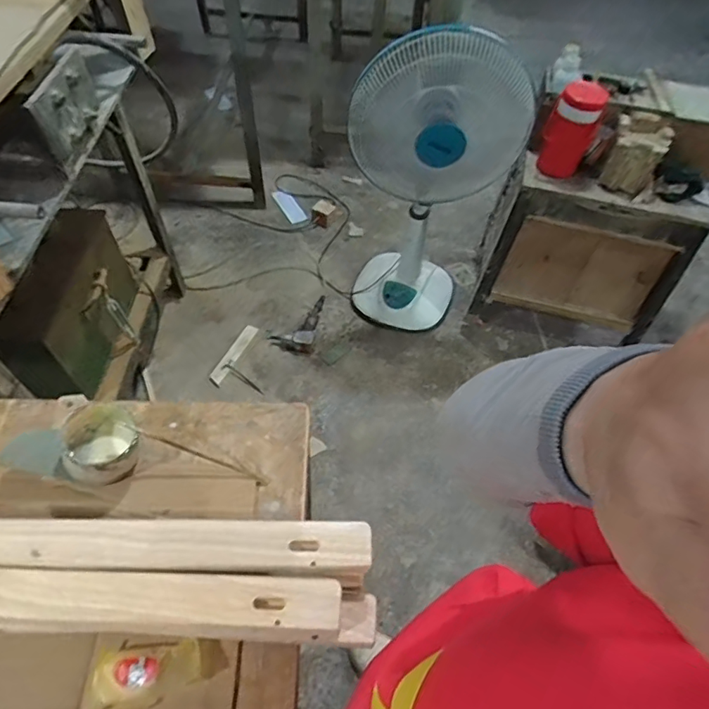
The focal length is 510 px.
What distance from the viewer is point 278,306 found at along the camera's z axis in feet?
5.95

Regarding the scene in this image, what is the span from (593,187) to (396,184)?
57.1cm

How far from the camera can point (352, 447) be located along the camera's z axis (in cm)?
153.4

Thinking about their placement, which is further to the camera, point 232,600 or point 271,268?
point 271,268

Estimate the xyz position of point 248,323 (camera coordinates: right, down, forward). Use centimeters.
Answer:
(-37.7, -11.1, 179.8)

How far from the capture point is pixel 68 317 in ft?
4.03

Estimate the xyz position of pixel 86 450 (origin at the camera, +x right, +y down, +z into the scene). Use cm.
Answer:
(-32.2, 11.6, 60.8)

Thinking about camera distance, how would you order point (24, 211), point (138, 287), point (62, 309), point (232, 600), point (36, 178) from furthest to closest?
point (138, 287) → point (62, 309) → point (36, 178) → point (24, 211) → point (232, 600)

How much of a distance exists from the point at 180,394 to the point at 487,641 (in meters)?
1.60

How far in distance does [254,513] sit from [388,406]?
107.9 centimetres

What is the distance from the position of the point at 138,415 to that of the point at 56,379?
70.8 cm

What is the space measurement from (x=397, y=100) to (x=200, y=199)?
3.906 ft

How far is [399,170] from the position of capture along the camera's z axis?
1.44 meters

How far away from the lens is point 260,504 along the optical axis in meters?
0.60

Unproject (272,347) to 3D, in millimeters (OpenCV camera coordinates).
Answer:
(-276, -25, 1700)

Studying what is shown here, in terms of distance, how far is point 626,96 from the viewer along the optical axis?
4.947 ft

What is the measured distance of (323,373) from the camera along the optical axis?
1680 mm

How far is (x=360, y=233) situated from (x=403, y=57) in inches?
36.91

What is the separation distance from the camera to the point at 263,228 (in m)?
2.12

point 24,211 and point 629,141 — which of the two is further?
point 629,141

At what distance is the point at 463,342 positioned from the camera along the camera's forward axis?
72.07 inches

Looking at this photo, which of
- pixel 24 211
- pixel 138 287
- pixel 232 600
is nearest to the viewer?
pixel 232 600
